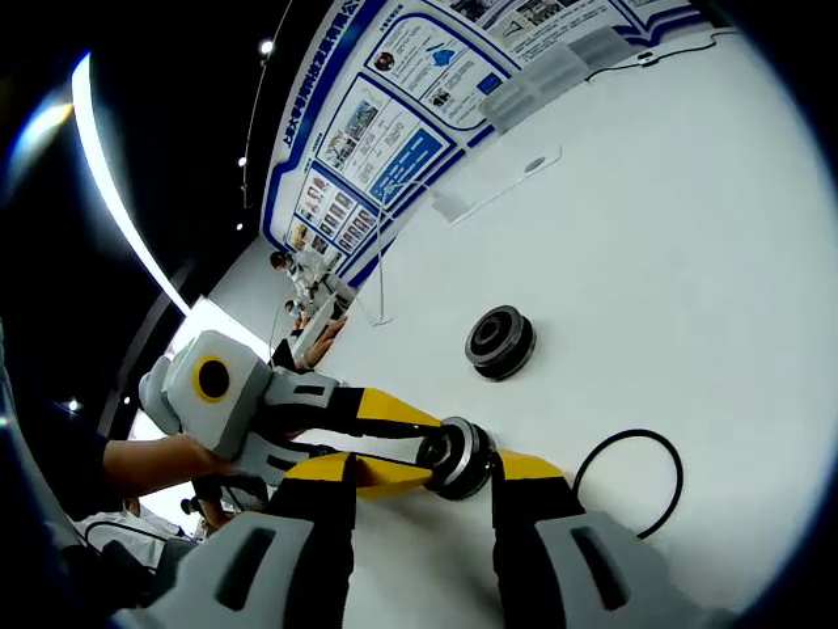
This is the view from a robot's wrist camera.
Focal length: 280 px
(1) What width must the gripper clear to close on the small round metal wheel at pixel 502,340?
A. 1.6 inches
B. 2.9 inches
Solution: A.
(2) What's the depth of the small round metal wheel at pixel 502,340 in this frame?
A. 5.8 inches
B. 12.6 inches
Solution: A.
